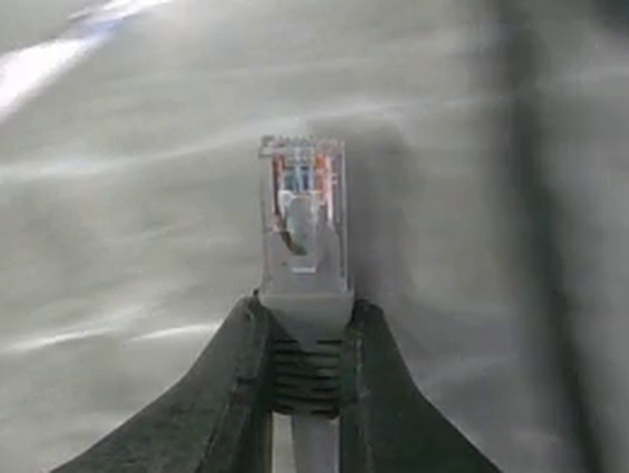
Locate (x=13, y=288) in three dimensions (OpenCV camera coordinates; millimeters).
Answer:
(-50, 9, 158)

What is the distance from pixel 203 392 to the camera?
104 millimetres

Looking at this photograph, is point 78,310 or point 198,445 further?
point 78,310

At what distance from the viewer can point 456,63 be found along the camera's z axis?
5.39 inches

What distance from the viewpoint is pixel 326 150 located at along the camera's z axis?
0.441ft

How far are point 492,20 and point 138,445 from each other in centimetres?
7.9

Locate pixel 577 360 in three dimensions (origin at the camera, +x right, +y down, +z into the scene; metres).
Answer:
(0.041, 0.020, 0.149)

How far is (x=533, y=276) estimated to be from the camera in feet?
0.478

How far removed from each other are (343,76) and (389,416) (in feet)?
0.197

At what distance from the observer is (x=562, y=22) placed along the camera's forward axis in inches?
5.24

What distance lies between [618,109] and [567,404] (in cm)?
4.8

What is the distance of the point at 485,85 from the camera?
0.451ft

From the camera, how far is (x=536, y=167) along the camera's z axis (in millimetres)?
140

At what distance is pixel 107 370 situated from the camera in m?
0.161

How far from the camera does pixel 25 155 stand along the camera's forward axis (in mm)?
151

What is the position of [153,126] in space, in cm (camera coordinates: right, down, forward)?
(-2.5, -1.7, 14.6)

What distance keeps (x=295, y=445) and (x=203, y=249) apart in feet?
0.165

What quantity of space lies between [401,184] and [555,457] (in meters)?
0.052

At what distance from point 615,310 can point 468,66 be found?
44 mm
